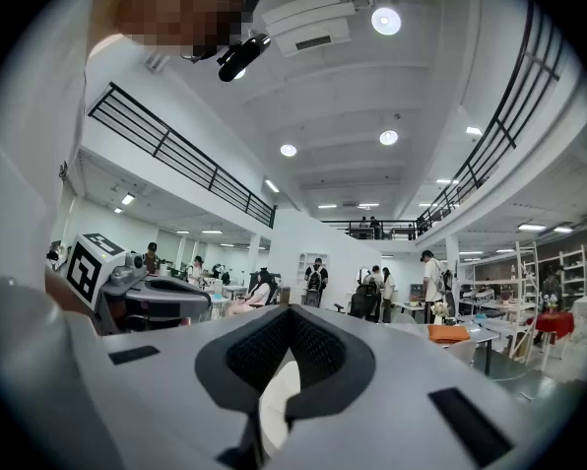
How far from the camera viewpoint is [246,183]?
5.054 metres

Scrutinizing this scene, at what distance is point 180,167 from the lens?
2779 mm

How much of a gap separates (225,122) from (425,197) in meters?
9.649

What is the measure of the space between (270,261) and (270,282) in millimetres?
2959

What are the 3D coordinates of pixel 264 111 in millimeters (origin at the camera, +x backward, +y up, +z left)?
(-4037, 4088, 964)

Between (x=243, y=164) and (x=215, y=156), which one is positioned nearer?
(x=215, y=156)

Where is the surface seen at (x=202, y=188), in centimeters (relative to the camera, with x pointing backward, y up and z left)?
(-310.3, 108.7, 215.2)

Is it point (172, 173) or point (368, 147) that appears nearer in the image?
point (172, 173)

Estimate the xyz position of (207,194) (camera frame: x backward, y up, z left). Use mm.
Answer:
(-3250, 976, 2095)

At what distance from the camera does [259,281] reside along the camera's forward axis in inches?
101.29

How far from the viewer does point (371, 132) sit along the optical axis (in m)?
4.310

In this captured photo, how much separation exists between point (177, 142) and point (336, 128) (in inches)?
192.02

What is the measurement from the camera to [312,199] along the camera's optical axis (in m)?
9.182

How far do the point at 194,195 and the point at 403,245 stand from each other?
23.133 ft

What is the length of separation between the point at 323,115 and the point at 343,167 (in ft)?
9.053

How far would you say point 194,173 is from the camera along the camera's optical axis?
10.058ft

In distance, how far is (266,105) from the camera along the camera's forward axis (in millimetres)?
3819

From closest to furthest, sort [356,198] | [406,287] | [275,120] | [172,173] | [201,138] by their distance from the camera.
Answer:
[172,173]
[201,138]
[275,120]
[406,287]
[356,198]

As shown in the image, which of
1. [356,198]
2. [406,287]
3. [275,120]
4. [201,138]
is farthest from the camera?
[356,198]

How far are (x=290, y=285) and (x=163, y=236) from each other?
722.6 centimetres

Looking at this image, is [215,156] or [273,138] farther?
[273,138]

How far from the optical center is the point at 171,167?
2.388 meters

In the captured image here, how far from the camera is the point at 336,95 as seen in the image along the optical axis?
3.262m
